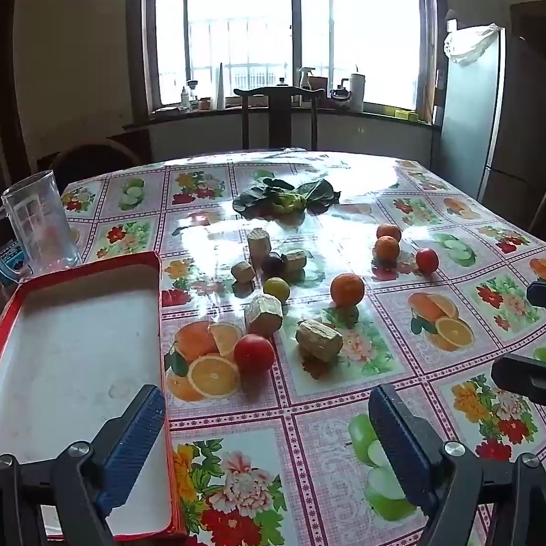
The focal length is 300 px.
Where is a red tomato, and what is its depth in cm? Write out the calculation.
Position in the image: (253, 353)
Endpoints: (244, 337), (264, 372)
Span in the image = sqrt((264 - 244)**2 + (372 - 337)**2) = 40 px
Actual span ~ 3.2 cm
Distance = focal length * actual span / span in the image = 300 * 3.2 / 40 = 24.0 cm
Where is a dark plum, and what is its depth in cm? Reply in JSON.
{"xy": [273, 263], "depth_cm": 33.2}
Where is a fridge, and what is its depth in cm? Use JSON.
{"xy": [469, 111], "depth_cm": 106.9}
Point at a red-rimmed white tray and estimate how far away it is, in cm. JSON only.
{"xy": [16, 324], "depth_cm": 26.8}
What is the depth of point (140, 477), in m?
0.171
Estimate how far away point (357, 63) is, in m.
1.281
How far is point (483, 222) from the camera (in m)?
0.433
